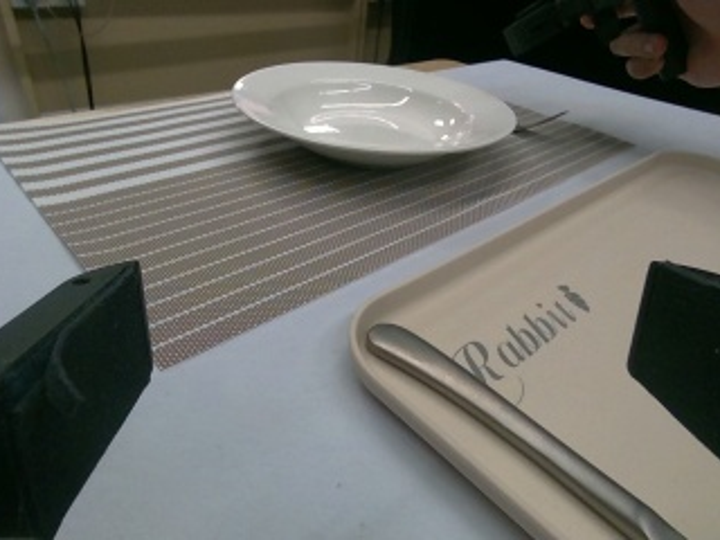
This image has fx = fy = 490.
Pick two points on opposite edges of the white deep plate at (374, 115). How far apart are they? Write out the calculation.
Physical span: about 19.9 cm
Edge pixels: (246, 114), (514, 114)
Apparent span = 514 - 246 = 268 px
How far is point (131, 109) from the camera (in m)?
0.41
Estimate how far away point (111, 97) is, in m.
1.40
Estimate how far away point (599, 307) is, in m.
0.23
